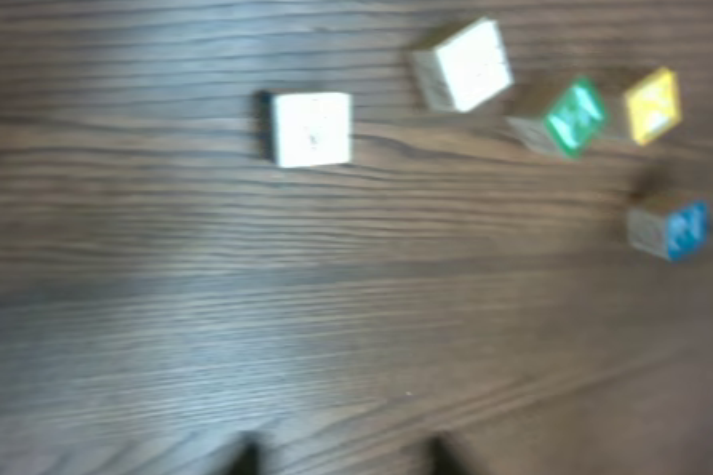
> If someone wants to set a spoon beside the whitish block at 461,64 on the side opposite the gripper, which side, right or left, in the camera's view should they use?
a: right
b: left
a
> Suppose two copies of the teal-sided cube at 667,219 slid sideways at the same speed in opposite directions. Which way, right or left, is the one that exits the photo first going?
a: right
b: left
a
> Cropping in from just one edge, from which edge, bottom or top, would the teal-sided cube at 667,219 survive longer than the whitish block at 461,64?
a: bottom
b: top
b
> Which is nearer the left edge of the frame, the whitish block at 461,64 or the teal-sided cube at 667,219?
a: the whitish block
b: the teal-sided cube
a
